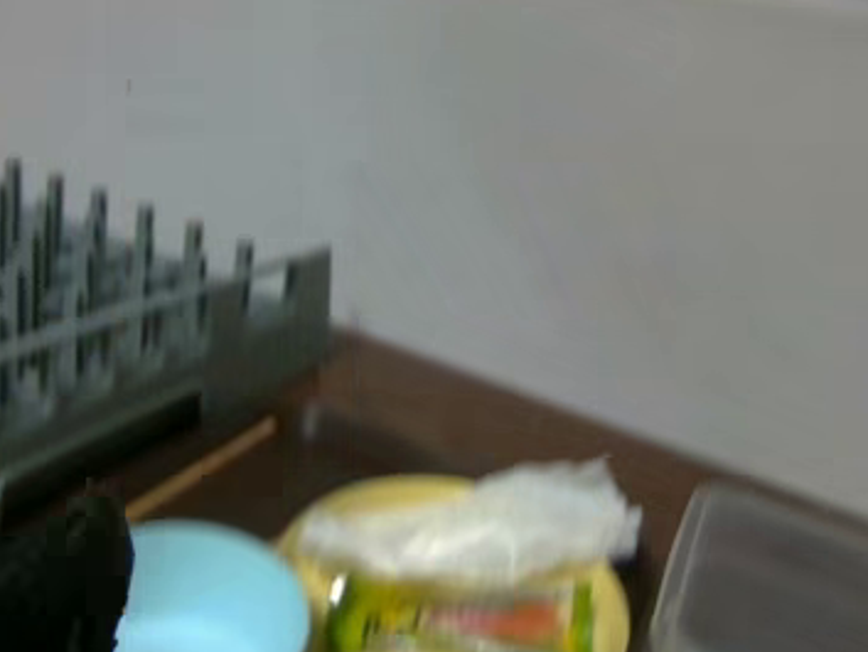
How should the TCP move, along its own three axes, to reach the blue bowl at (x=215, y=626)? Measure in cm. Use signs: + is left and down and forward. (13.9, 23.4, 19.4)
